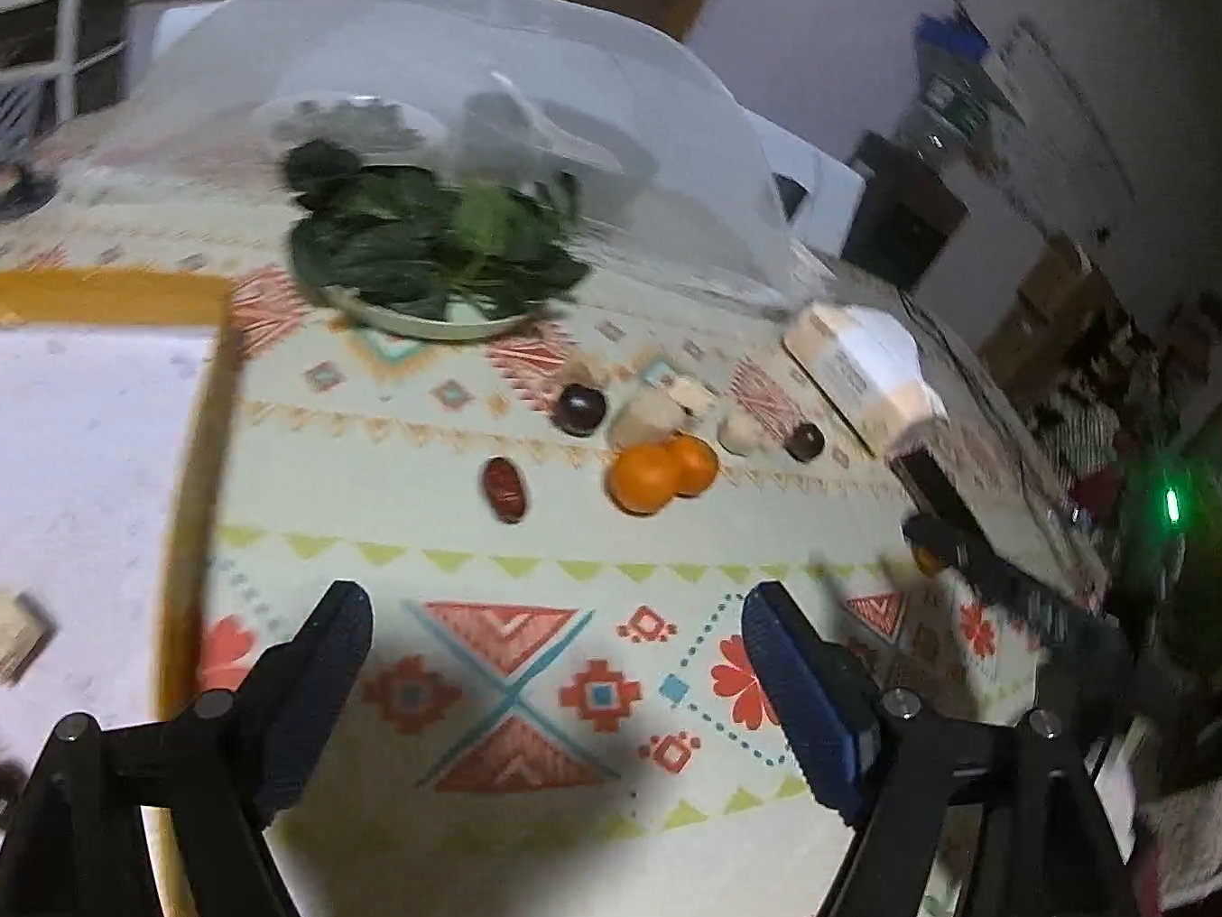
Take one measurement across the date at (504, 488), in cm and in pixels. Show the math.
Real size ≈ 3.2 cm
Opposite edges: (490, 460), (520, 521)
Size in pixels = √((520 − 490)² + (521 − 460)²) = 68 px
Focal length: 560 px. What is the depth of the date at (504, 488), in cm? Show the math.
Depth = focal length × real size ÷ size in pixels = 560 × 3.2 ÷ 68 = 26.4 cm
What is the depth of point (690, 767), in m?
0.205
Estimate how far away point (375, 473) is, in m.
0.252
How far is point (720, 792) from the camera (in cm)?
19.9
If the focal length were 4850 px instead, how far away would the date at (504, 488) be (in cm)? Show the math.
Depth = focal length × real size ÷ size in pixels = 4850 × 3.2 ÷ 68 = 228.2 cm
